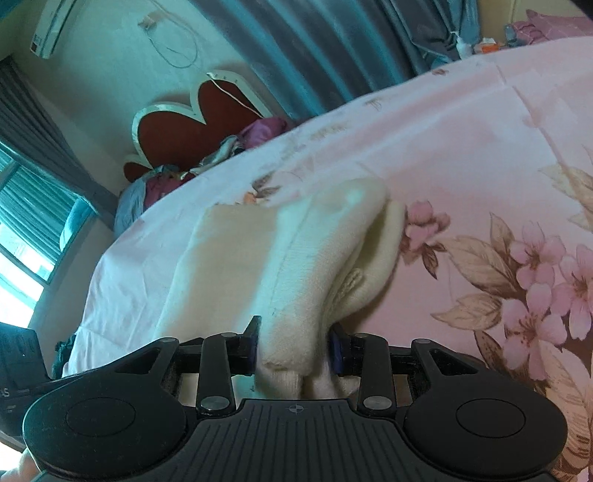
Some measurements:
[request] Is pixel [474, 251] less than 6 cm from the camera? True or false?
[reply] False
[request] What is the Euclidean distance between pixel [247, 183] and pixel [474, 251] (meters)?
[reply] About 0.281 m.
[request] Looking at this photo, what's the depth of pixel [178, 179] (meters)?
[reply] That's 1.644 m.
